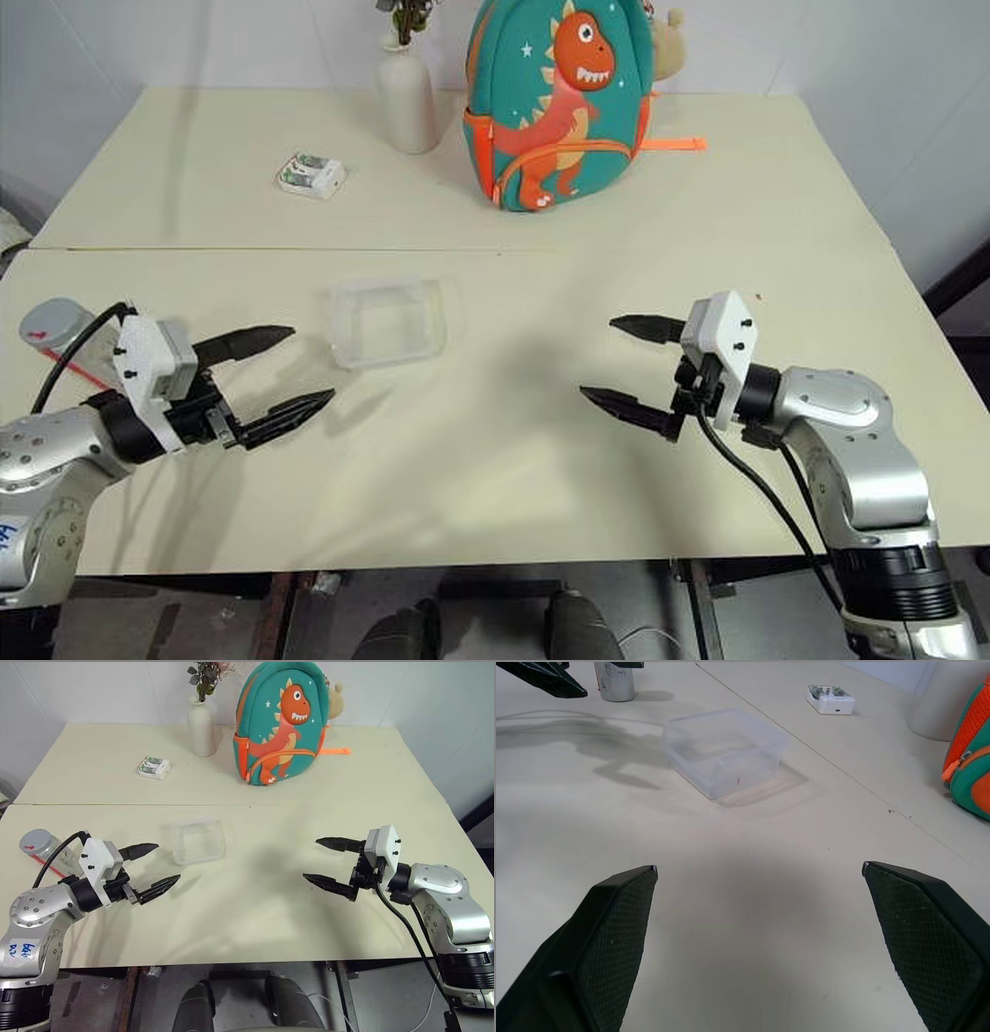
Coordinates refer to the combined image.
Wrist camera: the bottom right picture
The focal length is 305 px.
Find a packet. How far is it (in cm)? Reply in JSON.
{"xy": [829, 699], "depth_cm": 47.9}
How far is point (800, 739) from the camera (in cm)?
41.2
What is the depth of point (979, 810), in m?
0.308
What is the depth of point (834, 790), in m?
0.327
